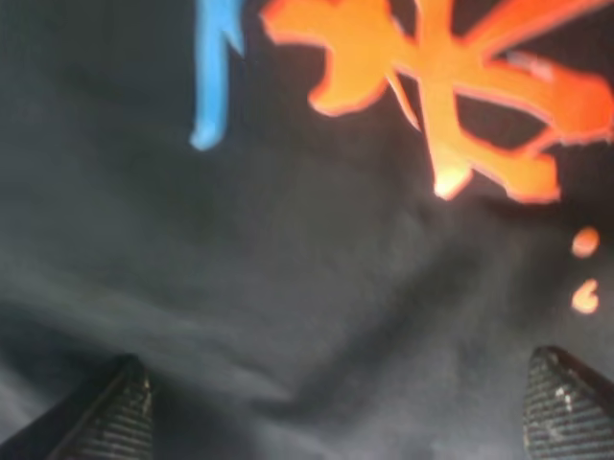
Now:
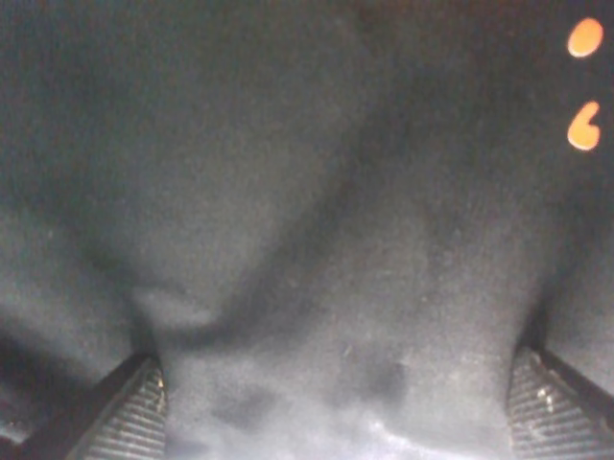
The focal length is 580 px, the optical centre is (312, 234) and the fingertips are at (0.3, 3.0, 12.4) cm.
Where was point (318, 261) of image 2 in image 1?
[374, 369]
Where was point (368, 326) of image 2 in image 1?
[409, 420]
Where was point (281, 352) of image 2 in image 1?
[341, 431]
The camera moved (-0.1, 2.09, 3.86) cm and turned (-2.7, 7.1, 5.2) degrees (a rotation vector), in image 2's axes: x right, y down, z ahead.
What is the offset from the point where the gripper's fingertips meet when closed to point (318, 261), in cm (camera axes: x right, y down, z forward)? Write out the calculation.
Match in image 1: (374, 369)
Lens distortion: small
With the camera's turn undone = (374, 369) rotated by (2.7, -7.1, -5.2) degrees = (312, 337)
Parallax in y = 337 - 261 = 76 px
Pixels from centre = 337 - 234 = 103 px
Depth = (focal length * move down - pixels from centre * move ahead) / parallax = (580 * 2.09 - 103 * 3.86) / 76 = (1212.2 - 397.58) / 76 = 814.62 / 76 = 10.7 cm
Right of the camera = (x - centre x) * depth / focal length = (318 - 312) * 10.7 / 580 = 0.1 cm
Down from the camera = (y - centre y) * depth / focal length = (261 - 234) * 10.7 / 580 = 0.5 cm
Offset = (right, down, depth) - fingertips = (0.1, 0.5, 10.7) - (0.3, 3.0, 12.4) = (-0.2, -2.5, -1.7) cm
Between the fingers? no
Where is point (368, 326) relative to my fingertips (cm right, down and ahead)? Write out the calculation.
Match in image 1: (409, 420)
Lens distortion: small
With the camera's turn undone = (409, 420) rotated by (2.7, -7.1, -5.2) degrees = (350, 382)
Parallax in y = 382 - 326 = 56 px
Pixels from centre = 382 - 234 = 148 px
Depth = (focal length * move down - pixels from centre * move ahead) / parallax = (580 * 2.09 - 148 * 3.86) / 56 = (1212.2 - 571.28) / 56 = 640.92 / 56 = 11.4 cm
Right of the camera = (x - centre x) * depth / focal length = (368 - 312) * 11.4 / 580 = 1.1 cm
Down from the camera = (y - centre y) * depth / focal length = (326 - 234) * 11.4 / 580 = 1.8 cm
Offset = (right, down, depth) - fingertips = (1.1, 1.8, 11.4) - (0.3, 3.0, 12.4) = (0.8, -1.2, -1.0) cm
Between the fingers? maybe
